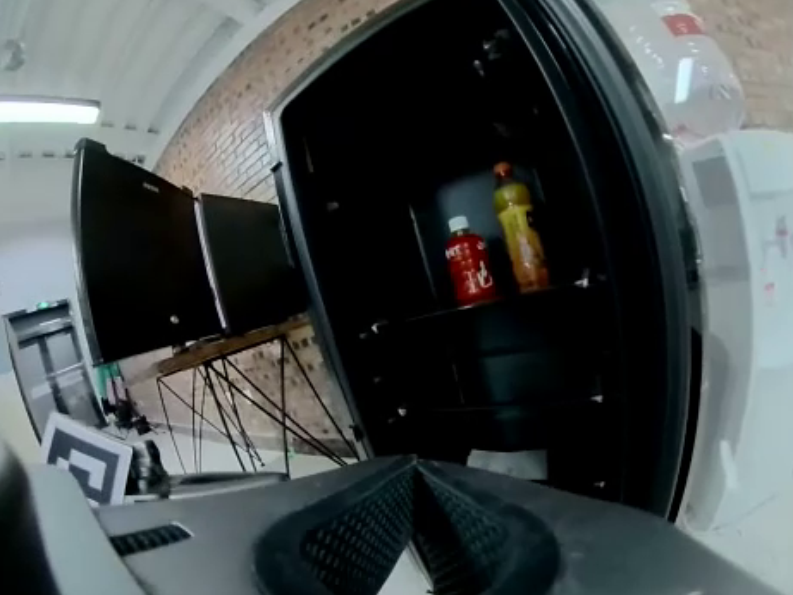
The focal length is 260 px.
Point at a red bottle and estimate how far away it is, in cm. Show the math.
Location: (467, 253)
Edge pixels: (447, 264), (488, 255)
Size in pixels = √((488 - 447)² + (264 - 255)²) = 42 px
Real size ≈ 6.8 cm
Depth = focal length × real size / size in pixels = 260 × 6.8 / 42 = 42.1 cm
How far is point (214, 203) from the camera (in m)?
0.71
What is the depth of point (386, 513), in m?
0.08
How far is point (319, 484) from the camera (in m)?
0.08
